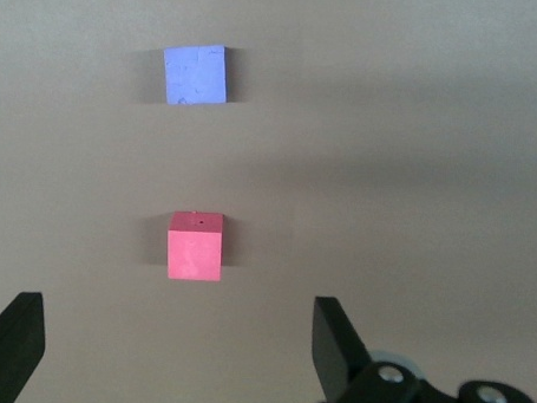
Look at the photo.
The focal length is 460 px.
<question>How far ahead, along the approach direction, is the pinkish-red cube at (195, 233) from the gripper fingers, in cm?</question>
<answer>around 34.4 centimeters</answer>
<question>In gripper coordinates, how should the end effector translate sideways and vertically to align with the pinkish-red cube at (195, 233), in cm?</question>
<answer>left: 0.4 centimeters / down: 6.2 centimeters</answer>
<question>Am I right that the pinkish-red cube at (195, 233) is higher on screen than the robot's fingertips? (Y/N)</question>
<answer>Y</answer>
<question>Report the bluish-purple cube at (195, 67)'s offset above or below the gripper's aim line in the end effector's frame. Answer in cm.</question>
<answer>up: 11.8 centimeters</answer>
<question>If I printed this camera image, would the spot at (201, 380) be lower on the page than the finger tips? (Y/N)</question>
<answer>Y</answer>
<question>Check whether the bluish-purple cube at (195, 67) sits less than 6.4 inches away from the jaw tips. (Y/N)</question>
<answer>N</answer>
